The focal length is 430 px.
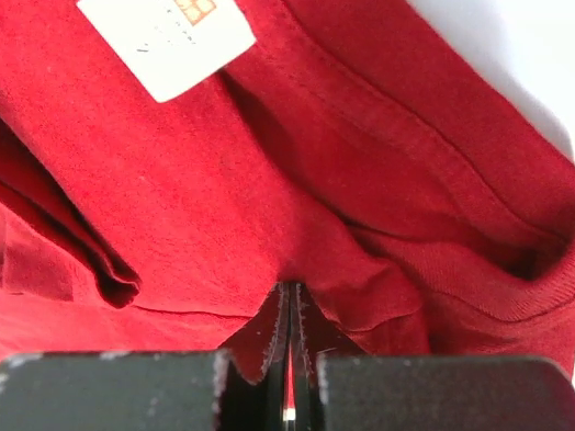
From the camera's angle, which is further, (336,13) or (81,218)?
(81,218)

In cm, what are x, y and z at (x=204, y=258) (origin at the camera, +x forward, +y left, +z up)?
(14.9, 2.9, -1.5)

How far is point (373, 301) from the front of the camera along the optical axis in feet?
0.414

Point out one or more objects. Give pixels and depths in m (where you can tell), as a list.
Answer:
- dark red t-shirt (398, 186): 0.107 m
- white label (166, 32)

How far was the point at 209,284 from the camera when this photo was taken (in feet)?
0.515

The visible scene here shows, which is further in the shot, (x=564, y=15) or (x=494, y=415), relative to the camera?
(x=564, y=15)

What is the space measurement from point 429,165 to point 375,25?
33 mm

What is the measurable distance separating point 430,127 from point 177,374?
8.0cm

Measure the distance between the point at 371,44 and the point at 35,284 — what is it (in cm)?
17.8

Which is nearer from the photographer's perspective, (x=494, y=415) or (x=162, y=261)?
(x=494, y=415)

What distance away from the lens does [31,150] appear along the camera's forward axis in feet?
0.468

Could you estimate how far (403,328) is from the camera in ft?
0.421

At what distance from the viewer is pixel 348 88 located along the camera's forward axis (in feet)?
0.307

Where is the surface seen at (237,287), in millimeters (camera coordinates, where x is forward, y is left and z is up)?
(152, 18, -26)

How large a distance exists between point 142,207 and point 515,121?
11.3 centimetres

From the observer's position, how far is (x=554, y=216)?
0.095 m

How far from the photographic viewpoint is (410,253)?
0.377 ft

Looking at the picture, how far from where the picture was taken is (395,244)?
11.5 cm
